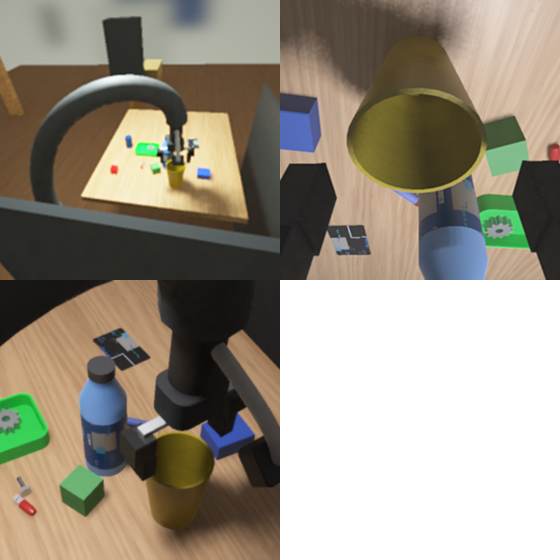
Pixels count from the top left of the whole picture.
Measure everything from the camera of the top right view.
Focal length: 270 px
1. What depth would a depth sensor at the camera report for the bottle at (451, 234)?
(A) 204.5 centimeters (B) 19.9 centimeters (C) 43.2 centimeters (D) 94.0 centimeters
(B)
2. Could you estimate how much farther the card at (349, 240) is from the camera than the cup at (417, 124)?
(A) 19.0 centimeters (B) 2.1 centimeters (C) 9.2 centimeters (D) 4.4 centimeters
(A)
3. How far apart, point to point, are the cup at (417, 124) and the point at (554, 151)?
(A) 15.6 centimeters (B) 29.1 centimeters (C) 54.1 centimeters
(A)
4. Which is farther away in this picture, the block at (505, 146) or the gear at (498, 226)?
(A) the gear (B) the block
(A)
5. Is it more than 10 centimeters from the camera to the point at (538, 158)?
(A) Yes (B) No
(A)
6. How far from the camera would you say the plug at (554, 152) is?
(A) 27.5 centimeters (B) 54.6 centimeters
(A)
